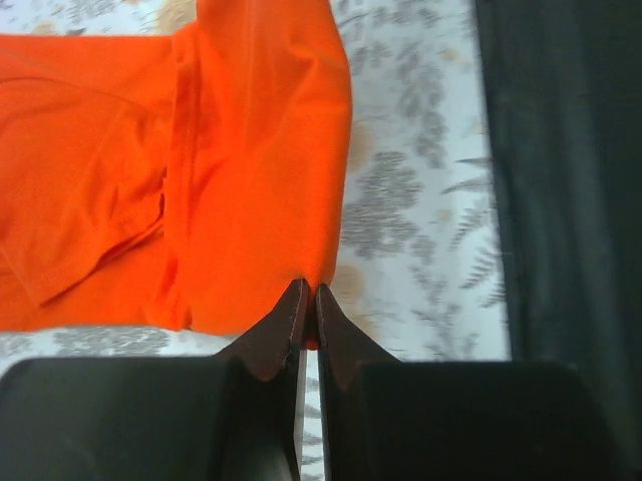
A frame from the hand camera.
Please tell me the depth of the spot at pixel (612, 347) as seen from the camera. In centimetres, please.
Approximately 27.8 cm.

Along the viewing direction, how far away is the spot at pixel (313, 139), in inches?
Approximately 5.7 in.

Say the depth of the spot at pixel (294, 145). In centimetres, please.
Approximately 14.9 cm.

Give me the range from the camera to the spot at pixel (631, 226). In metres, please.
Approximately 0.286 m.

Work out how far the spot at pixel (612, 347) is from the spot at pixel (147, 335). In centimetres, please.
Approximately 34.1 cm.

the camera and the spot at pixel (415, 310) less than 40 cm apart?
Yes.

